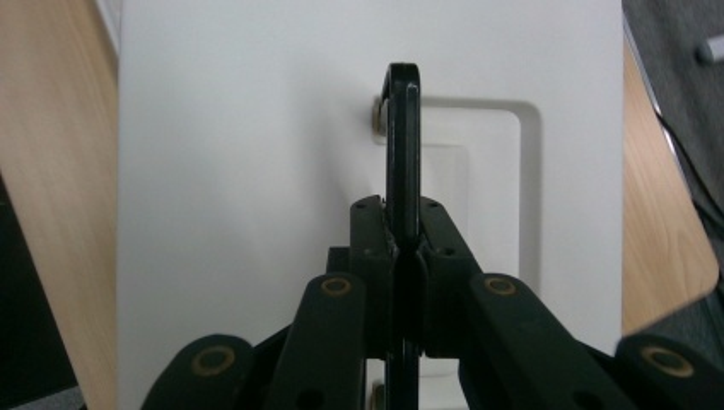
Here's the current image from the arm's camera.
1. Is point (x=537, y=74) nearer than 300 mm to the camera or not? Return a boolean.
true
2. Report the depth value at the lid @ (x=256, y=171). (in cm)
about 16.2 cm
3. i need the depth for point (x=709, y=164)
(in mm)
about 1159 mm
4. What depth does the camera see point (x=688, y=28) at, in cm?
about 117.4 cm
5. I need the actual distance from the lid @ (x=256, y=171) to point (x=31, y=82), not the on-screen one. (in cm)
about 27.7 cm
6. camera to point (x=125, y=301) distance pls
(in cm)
about 15.0 cm
